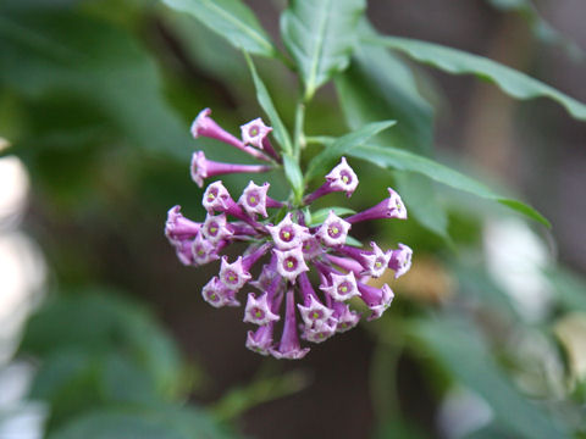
* **farther from viewpoint the green leaf located at [403, 105] vs the pointed leaf located at [440, 174]:** The green leaf.
* **the green leaf located at [403, 105] width:** 1 inch.
* **camera-to-green stem located at [299, 132] distance:** 10 inches.
